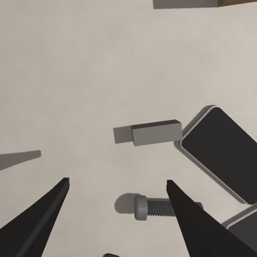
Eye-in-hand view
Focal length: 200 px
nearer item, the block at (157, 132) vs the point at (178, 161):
The block at (157, 132)
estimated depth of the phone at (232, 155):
10.4 inches
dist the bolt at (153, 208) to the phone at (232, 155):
4.9 inches
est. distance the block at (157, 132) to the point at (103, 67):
4.0 inches
